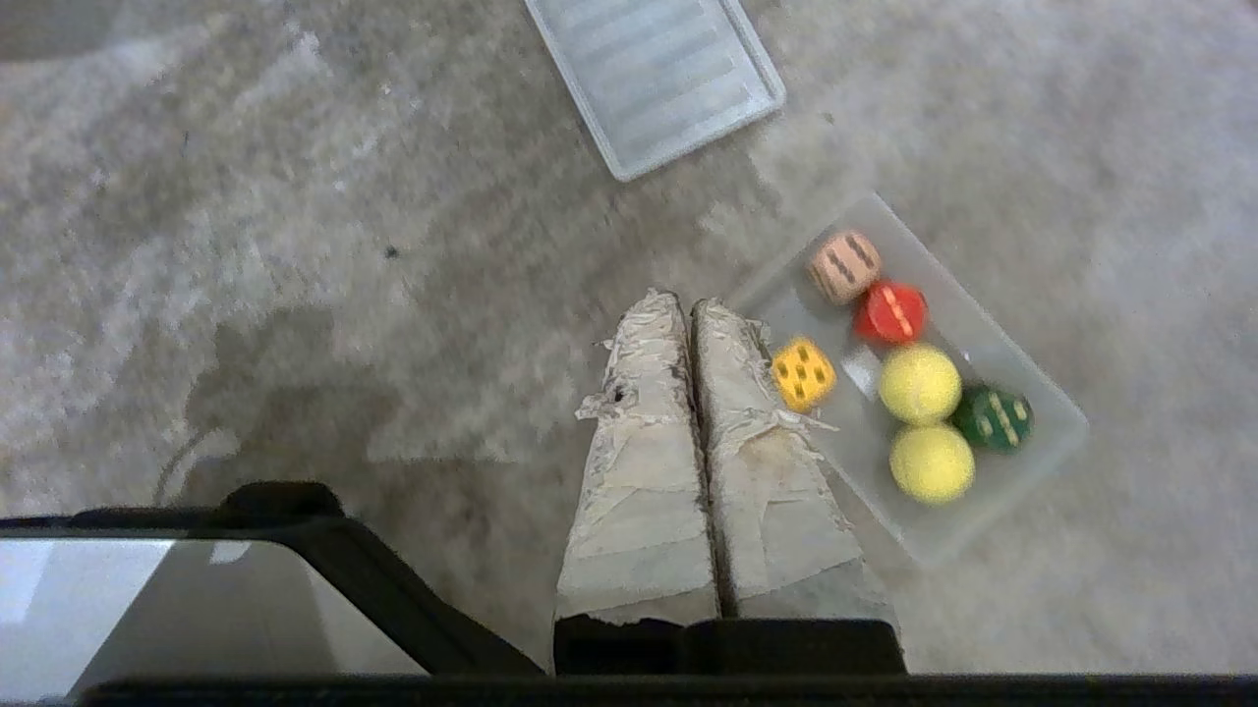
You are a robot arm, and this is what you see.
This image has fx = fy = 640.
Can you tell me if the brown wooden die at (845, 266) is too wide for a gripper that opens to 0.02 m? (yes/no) Yes.
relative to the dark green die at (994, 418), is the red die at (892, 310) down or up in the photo Up.
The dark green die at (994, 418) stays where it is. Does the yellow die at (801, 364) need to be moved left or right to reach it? Right.
